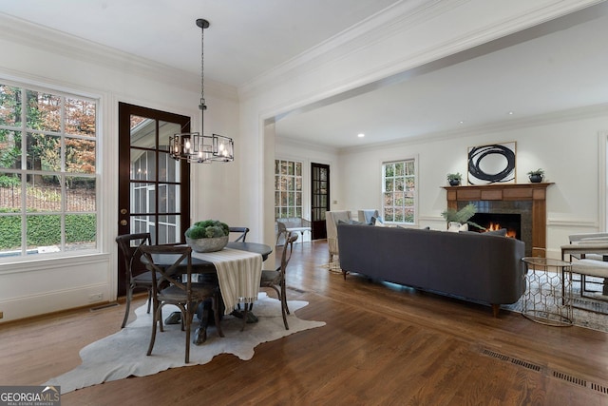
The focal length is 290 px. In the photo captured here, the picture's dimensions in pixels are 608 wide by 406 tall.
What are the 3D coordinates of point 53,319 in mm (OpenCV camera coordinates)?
(-2478, 1157, 2910)

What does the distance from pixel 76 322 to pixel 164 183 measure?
5.95 ft

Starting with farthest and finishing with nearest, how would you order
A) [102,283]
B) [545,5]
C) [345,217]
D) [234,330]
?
[345,217] → [102,283] → [234,330] → [545,5]

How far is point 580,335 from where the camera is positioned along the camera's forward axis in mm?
2570

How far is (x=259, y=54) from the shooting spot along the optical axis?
3449 millimetres

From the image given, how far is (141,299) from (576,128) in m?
7.80

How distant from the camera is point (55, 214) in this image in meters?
3.15

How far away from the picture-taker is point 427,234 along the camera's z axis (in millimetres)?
3451

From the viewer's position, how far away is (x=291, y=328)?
269 centimetres

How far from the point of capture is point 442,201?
7.27m

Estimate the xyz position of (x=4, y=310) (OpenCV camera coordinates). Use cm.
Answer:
(-287, 103, 282)

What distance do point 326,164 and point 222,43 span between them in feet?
20.4

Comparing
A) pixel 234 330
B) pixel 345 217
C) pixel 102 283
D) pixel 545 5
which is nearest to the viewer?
pixel 545 5

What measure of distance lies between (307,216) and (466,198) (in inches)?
162

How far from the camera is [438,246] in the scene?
3.37m

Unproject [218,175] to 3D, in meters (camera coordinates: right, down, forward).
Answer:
(-1.26, -0.41, 4.34)

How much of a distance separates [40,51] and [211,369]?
3530 millimetres

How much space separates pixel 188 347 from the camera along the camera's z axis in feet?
7.02

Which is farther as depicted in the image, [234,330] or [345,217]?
[345,217]

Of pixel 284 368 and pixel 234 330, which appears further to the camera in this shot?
pixel 234 330

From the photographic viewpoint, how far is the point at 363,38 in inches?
116

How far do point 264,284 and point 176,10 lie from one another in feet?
8.58

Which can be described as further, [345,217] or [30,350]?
[345,217]
